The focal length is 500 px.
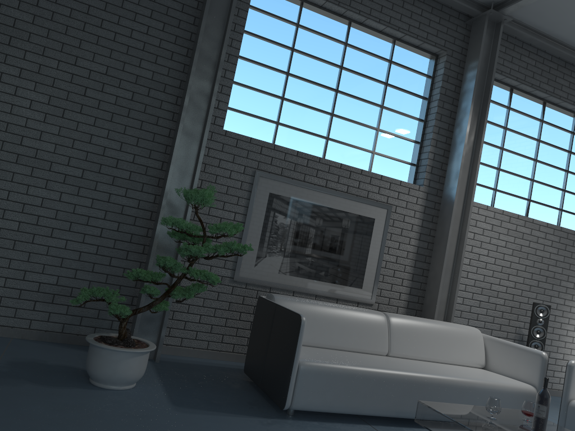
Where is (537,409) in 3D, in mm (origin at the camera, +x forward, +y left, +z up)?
(2875, -1441, -1120)

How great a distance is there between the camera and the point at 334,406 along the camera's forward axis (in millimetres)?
3263

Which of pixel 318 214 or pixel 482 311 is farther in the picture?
pixel 482 311

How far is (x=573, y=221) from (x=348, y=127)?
3.40 metres

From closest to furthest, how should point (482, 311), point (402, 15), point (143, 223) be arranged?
point (143, 223)
point (402, 15)
point (482, 311)

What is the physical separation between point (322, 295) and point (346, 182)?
3.67ft

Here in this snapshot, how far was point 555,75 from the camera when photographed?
5.94 meters

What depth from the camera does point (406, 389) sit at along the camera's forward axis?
3.47 meters

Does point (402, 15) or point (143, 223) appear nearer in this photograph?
point (143, 223)

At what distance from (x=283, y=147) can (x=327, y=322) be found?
1.67 meters

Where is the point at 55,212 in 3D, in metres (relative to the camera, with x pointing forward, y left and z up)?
(3.90, 1.81, 0.02)

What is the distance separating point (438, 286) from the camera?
4.94m

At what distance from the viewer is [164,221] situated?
3.00 m

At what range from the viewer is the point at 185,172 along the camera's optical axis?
13.3 feet

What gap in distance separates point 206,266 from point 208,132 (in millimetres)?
1167

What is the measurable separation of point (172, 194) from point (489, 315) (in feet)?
12.4

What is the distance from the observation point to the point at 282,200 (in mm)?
4600

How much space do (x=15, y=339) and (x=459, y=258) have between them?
4.04 m

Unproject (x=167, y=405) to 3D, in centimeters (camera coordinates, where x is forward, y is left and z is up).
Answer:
(298, 72, -114)

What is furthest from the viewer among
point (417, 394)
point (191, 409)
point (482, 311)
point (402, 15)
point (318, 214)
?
point (482, 311)

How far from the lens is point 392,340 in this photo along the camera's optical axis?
4130 millimetres

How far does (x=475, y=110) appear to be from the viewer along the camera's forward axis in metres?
5.21

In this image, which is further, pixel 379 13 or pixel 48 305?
pixel 379 13
